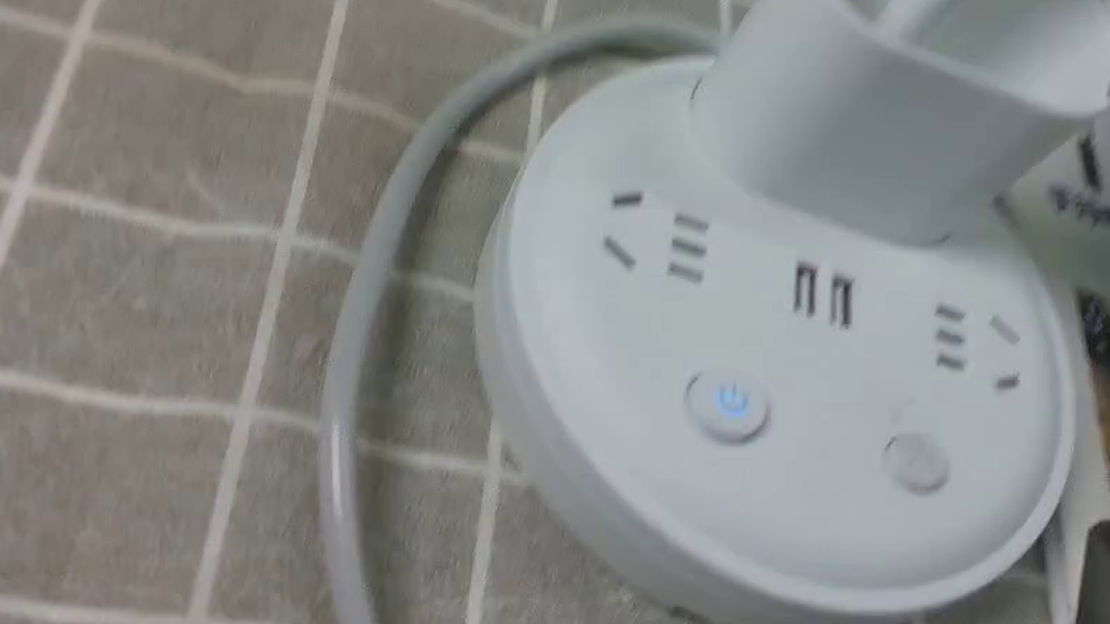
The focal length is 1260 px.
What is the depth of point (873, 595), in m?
0.234
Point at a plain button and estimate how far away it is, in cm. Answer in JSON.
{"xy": [728, 400], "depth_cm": 23.5}
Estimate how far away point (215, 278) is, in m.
0.237
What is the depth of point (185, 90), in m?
0.255
